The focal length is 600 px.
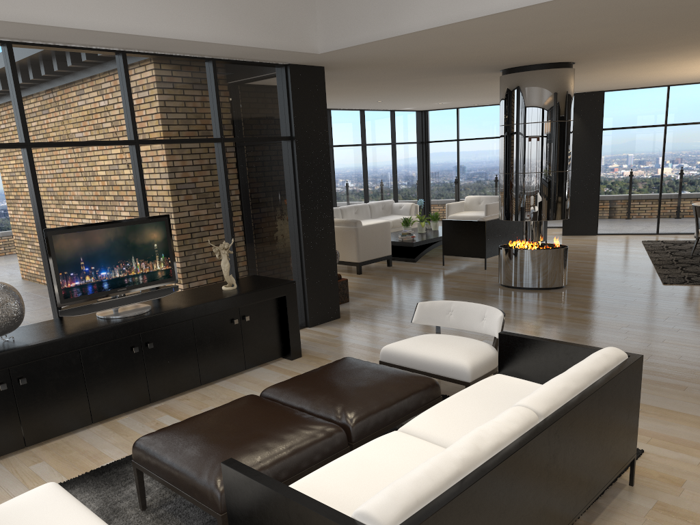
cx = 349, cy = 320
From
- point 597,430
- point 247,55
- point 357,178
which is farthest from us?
point 357,178

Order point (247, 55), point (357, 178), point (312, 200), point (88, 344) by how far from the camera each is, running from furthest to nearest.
point (357, 178) → point (312, 200) → point (247, 55) → point (88, 344)

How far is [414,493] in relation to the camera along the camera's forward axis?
1.88m

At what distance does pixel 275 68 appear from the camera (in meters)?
6.00

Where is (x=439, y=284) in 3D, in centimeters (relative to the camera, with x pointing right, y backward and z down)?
(126, -854, -51)

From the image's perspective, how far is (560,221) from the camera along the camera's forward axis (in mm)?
13497

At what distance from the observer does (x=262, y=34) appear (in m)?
5.07

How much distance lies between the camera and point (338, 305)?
22.9ft

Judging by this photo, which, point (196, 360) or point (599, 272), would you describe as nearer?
point (196, 360)

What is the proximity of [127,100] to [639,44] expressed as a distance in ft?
16.3

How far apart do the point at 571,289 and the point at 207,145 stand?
4854 mm

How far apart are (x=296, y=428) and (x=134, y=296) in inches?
90.1

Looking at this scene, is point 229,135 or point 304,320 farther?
point 304,320

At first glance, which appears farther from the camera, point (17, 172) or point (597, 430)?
point (17, 172)

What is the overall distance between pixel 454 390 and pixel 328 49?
3248 millimetres

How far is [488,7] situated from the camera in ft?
14.2

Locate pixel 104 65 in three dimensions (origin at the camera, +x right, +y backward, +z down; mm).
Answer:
(-1954, -4811, -2028)

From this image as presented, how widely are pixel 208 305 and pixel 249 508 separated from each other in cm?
295

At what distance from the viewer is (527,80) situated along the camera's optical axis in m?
7.22

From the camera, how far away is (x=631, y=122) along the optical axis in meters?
11.4

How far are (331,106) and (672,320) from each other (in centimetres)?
746

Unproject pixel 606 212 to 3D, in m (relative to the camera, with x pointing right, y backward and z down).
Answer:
(5.11, -12.02, -2.15)

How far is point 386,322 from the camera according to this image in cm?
673
